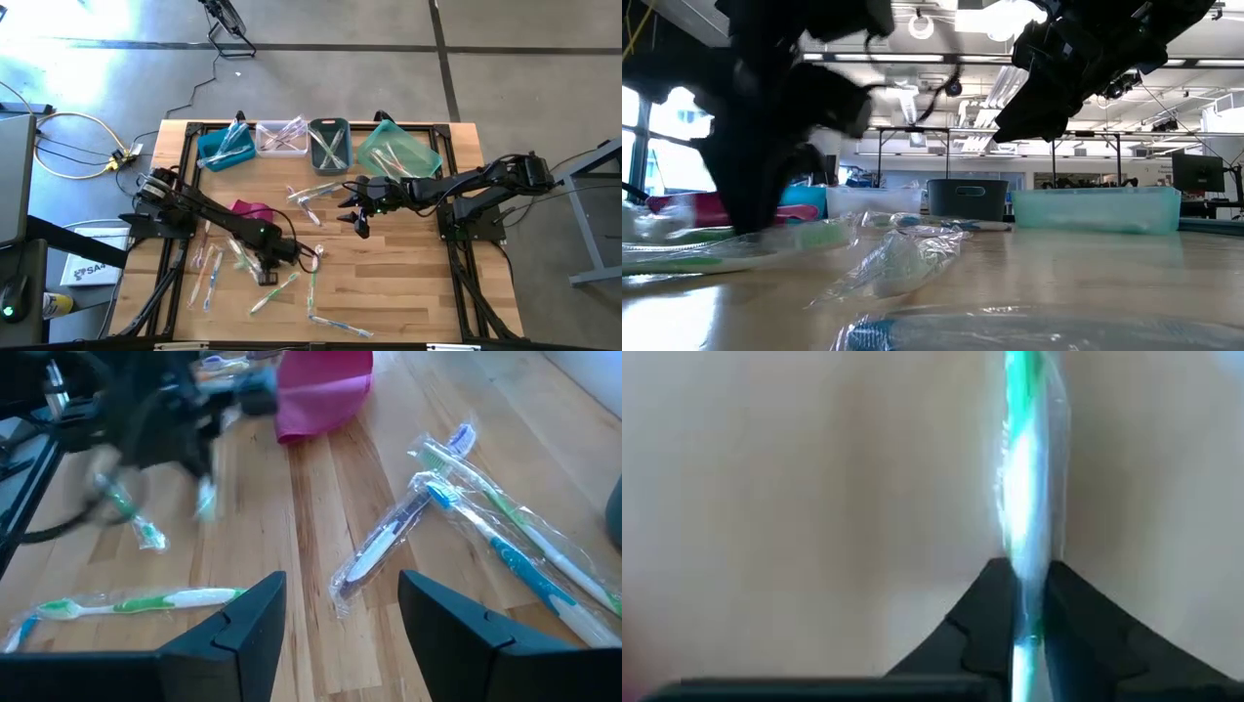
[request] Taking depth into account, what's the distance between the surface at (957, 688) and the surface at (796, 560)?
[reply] 83 mm
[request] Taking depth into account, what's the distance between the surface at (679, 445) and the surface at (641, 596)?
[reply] 37 mm
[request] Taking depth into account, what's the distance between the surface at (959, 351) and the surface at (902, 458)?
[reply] 26 mm
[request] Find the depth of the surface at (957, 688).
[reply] 36 mm
